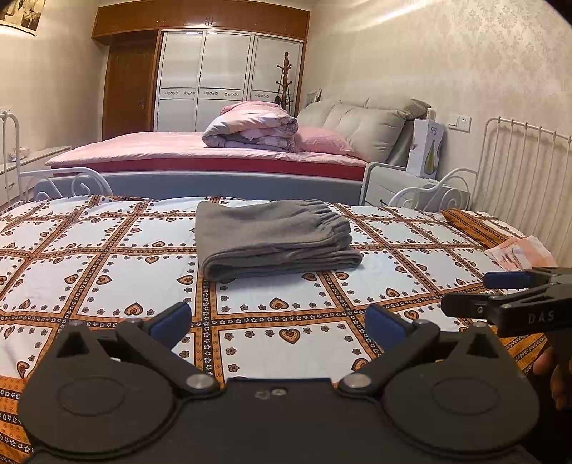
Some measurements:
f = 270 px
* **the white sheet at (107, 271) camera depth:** 37.6 cm
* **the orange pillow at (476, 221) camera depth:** 78.9 cm
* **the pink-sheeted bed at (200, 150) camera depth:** 131.3 cm
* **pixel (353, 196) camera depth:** 149.7 cm
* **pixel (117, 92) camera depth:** 329.7 cm
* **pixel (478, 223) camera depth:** 78.2 cm
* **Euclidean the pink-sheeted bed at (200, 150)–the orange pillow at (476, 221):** 132.6 cm
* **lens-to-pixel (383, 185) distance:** 131.4 cm
